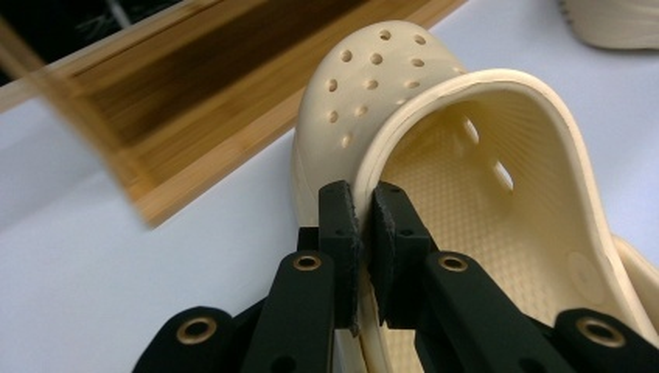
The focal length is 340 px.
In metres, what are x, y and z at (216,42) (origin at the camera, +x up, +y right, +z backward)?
(0.139, -0.109, -0.325)

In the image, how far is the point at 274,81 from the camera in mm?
284

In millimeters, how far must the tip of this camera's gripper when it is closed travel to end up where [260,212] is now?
119

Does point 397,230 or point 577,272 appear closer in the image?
point 397,230

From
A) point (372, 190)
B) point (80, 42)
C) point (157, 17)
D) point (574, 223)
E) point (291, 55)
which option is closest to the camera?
point (372, 190)

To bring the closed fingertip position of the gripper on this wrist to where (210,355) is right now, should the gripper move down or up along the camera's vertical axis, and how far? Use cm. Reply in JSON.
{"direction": "down", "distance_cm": 1.8}

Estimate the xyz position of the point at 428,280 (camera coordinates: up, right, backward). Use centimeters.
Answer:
(-1.9, 2.0, -7.0)

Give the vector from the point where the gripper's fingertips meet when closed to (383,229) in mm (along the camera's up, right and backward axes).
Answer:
(-3, 4, 29)

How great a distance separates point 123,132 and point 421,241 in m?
0.268

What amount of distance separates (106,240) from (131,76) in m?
0.166

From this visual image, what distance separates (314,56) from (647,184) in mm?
254

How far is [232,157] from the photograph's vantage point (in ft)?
0.776

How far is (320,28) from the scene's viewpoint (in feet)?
1.062

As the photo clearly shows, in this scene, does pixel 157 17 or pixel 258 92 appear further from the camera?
pixel 157 17

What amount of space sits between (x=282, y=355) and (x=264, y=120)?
0.222 meters

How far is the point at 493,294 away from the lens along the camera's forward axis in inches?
2.43

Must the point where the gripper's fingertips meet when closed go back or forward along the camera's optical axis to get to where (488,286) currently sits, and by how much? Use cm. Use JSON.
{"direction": "back", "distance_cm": 5.0}

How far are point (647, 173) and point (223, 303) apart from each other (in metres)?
0.268

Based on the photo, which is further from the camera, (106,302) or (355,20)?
(355,20)

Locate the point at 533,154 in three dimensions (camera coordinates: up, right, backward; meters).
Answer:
(0.015, 0.096, -0.157)

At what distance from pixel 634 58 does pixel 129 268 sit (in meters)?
0.399

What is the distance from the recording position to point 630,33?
25.9cm

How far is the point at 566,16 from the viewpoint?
0.995 ft

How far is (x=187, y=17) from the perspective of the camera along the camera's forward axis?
356 millimetres

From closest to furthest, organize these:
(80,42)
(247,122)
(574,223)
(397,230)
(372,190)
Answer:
(397,230) → (372,190) → (574,223) → (247,122) → (80,42)

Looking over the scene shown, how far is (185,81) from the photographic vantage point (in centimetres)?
29.5

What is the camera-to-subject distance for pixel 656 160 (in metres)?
0.213
